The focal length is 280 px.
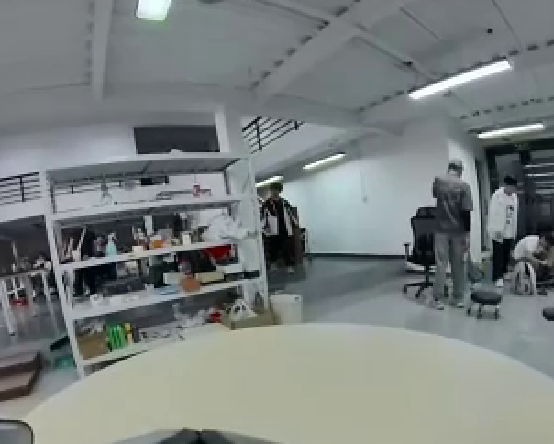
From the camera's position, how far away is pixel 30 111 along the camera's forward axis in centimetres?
210.6

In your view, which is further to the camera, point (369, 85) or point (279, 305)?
point (369, 85)

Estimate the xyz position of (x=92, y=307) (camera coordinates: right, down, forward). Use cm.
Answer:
(-157.0, 68.4, 192.5)

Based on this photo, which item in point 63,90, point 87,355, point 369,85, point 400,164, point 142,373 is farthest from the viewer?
point 400,164

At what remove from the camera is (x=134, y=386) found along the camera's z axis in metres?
0.463

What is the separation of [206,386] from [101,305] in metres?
2.049

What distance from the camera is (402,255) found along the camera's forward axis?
553.2 centimetres

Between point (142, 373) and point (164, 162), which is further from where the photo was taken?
point (164, 162)

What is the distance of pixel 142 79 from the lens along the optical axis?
276.5 cm

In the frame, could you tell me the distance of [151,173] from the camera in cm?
276.7

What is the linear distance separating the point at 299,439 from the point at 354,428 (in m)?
0.089

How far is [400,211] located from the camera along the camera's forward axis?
542.4 cm

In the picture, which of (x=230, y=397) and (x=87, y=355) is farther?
(x=87, y=355)

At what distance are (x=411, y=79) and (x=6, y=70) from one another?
15.215 ft

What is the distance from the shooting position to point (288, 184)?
260.93 inches

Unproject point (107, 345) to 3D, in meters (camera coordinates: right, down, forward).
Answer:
(-1.443, 1.033, 1.890)

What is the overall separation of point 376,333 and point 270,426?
0.438m

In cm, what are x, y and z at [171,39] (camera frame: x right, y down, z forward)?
(-85.3, -173.2, 230.9)

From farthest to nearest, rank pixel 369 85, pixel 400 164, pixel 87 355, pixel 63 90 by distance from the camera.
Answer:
pixel 400 164
pixel 369 85
pixel 63 90
pixel 87 355

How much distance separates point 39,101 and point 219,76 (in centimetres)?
197.5

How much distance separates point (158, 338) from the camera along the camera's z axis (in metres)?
2.170

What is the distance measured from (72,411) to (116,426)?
119 mm

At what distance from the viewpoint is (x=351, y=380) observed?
1.614 ft
